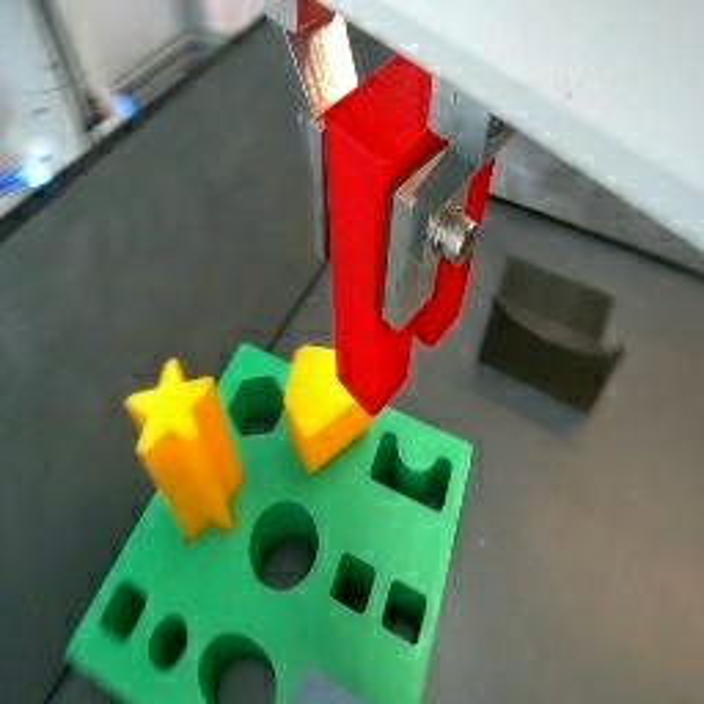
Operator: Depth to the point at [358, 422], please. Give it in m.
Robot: Roughly 0.347 metres
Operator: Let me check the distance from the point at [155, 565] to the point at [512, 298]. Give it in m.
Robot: Roughly 0.423 metres
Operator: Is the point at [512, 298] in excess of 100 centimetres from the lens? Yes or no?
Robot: No
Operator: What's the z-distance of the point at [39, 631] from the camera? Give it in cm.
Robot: Roughly 32.1 centimetres
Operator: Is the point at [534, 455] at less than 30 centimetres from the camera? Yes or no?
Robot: No
